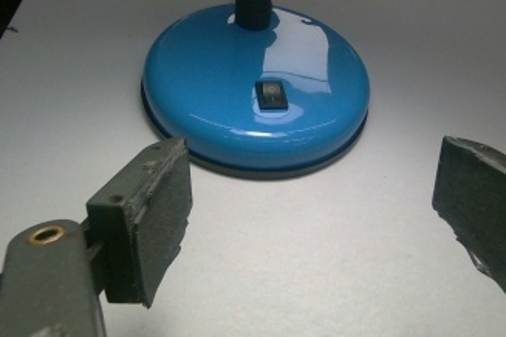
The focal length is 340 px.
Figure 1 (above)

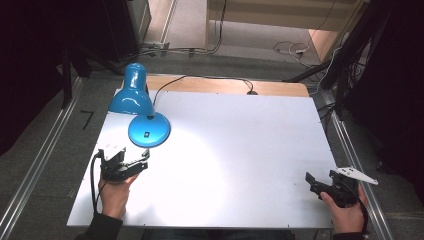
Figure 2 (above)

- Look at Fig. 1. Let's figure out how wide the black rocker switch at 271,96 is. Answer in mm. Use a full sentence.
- A gripper closing on the black rocker switch at 271,96 needs an opening of about 16 mm.
